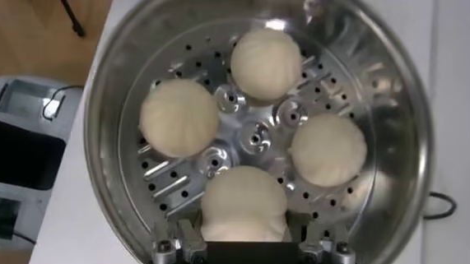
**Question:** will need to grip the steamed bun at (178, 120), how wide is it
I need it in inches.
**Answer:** 3.0 in

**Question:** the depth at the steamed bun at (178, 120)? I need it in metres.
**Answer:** 0.247 m

